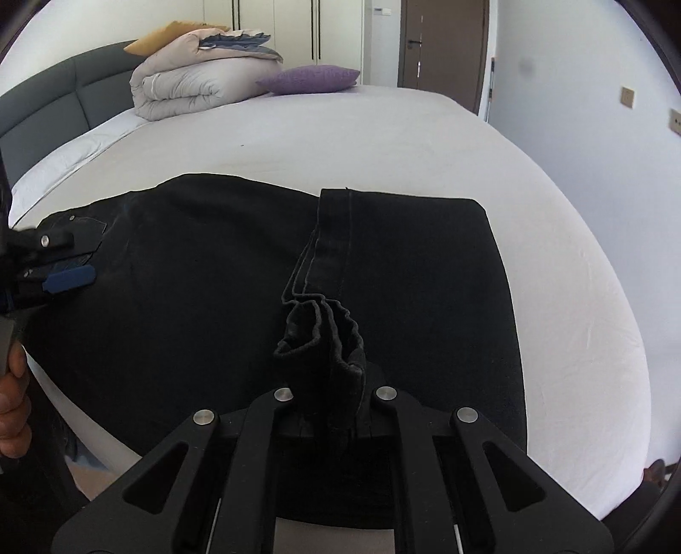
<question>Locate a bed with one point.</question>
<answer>(341, 141)</answer>
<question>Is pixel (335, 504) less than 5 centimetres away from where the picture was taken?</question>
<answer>No.</answer>
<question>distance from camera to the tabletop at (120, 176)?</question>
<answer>No tabletop in view, so I can't say.</answer>
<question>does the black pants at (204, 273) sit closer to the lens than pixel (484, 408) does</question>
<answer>No.</answer>
